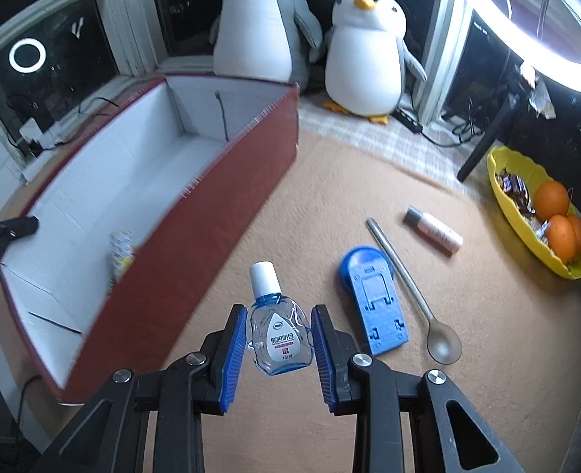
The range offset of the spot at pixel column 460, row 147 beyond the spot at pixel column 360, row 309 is 15 cm.
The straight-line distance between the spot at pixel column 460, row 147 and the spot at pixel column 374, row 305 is 34 cm.
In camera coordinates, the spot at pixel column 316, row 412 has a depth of 16 cm.
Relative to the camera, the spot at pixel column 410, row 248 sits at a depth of 24 cm.
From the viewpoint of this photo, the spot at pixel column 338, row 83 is 32 cm away.
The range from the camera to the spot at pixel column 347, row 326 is 20 cm.
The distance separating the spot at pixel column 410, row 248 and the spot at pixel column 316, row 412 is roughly 18 cm.
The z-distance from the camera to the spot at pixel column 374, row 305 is 19 cm.
